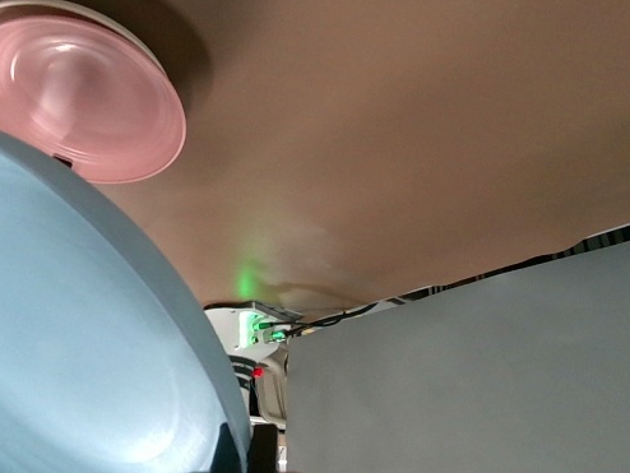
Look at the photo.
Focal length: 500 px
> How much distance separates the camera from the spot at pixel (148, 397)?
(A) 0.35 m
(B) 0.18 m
B
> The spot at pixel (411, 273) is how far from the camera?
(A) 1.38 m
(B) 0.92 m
B
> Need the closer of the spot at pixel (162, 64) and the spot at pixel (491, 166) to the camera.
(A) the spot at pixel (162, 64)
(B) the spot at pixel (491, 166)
A
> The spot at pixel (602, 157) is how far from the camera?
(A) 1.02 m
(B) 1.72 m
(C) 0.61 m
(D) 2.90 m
C
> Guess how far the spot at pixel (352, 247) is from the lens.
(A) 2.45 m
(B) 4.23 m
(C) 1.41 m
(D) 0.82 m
D
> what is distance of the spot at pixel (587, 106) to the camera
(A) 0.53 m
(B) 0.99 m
A
